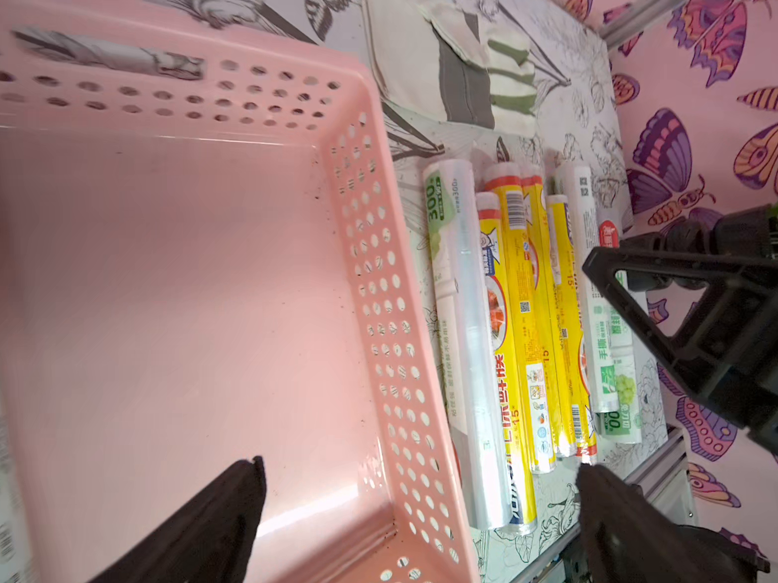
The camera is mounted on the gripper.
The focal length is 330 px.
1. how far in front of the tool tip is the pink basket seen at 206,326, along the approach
roughly 11.7 centimetres
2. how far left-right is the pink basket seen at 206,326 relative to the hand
13.5 centimetres left
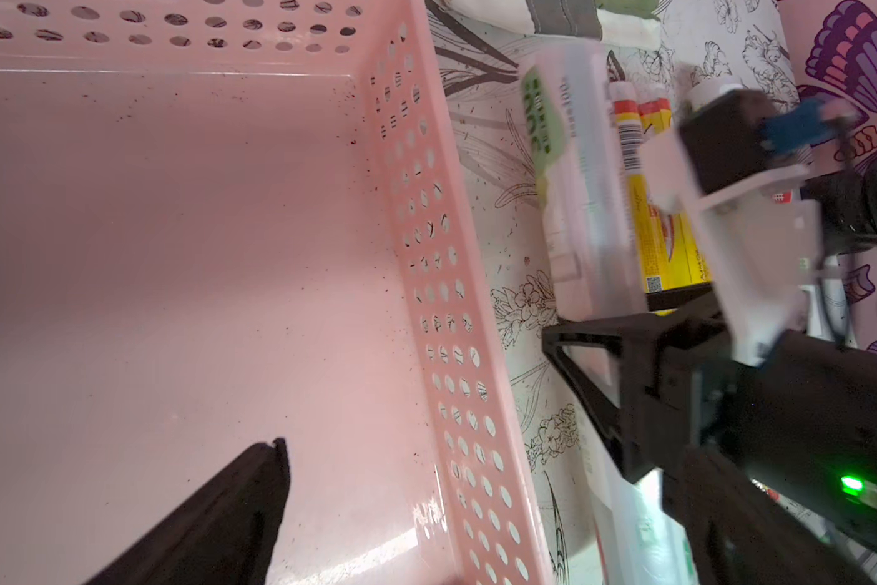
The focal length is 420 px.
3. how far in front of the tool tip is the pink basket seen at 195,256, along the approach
roughly 10.9 centimetres
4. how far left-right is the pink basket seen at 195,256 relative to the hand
13.7 centimetres left
